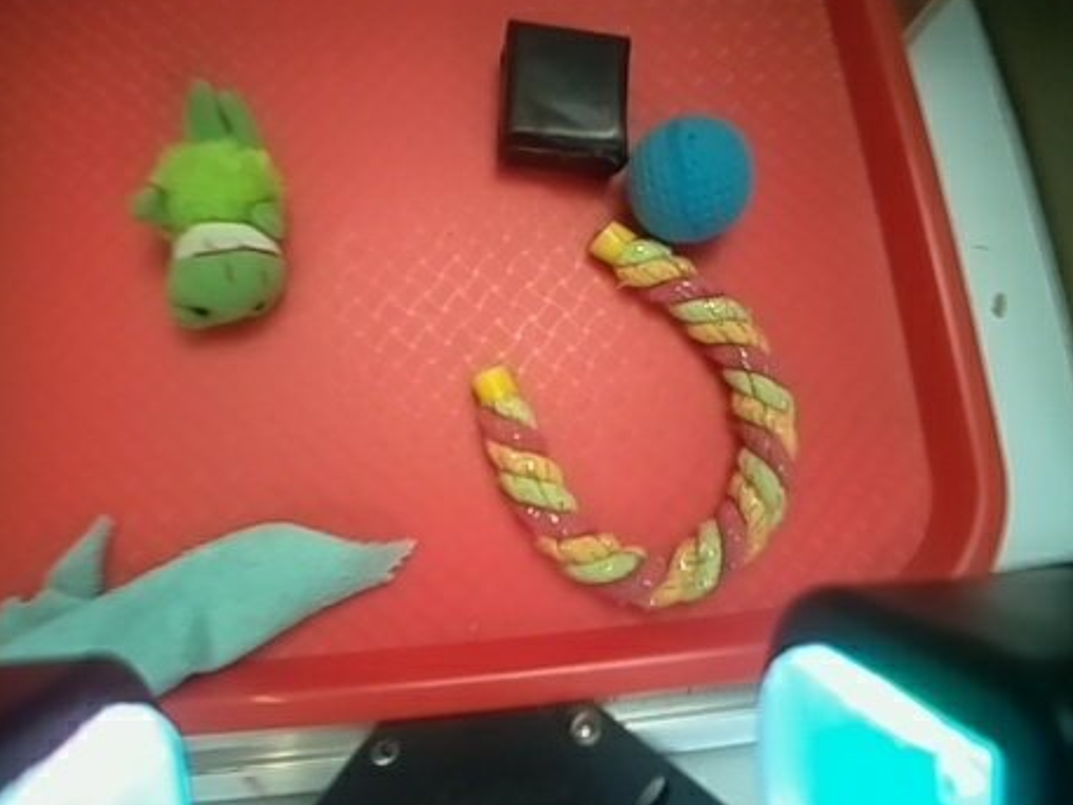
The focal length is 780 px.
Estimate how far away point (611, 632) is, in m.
0.25
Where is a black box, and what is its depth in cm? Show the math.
Pixel: (564, 95)
Edge pixels: (562, 169), (567, 28)
Apparent size = sqrt((567 - 562)^2 + (169 - 28)^2) = 141 px
True size: about 4.8 cm
Distance from the camera = focal length * true size / apparent size = 780 * 4.8 / 141 = 26.6 cm
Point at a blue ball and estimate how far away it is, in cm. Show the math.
Pixel: (689, 177)
Edge pixels: (689, 116), (689, 245)
Apparent size = 245 - 116 = 129 px
True size: about 4.1 cm
Distance from the camera = focal length * true size / apparent size = 780 * 4.1 / 129 = 24.8 cm
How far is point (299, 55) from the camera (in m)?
0.28
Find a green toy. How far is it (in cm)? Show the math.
Pixel: (217, 219)
Edge pixels: (181, 129), (254, 315)
Apparent size = sqrt((254 - 181)^2 + (315 - 129)^2) = 200 px
True size: about 6.6 cm
Distance from the camera = focal length * true size / apparent size = 780 * 6.6 / 200 = 25.7 cm
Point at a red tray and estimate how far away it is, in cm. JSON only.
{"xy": [5, 456], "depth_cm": 25.2}
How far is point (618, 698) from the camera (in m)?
0.25
